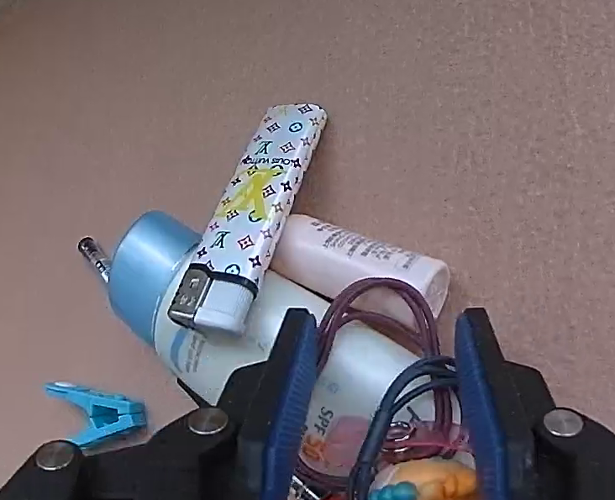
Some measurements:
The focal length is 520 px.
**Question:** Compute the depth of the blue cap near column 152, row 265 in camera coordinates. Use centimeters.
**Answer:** 16.0

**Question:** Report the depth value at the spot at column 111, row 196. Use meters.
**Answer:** 0.223

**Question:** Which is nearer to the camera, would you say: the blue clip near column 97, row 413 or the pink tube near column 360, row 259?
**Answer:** pink tube

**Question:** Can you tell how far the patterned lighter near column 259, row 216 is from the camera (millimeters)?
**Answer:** 147

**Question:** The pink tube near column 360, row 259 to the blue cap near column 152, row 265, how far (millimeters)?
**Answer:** 67

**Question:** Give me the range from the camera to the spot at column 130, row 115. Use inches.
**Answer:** 8.9

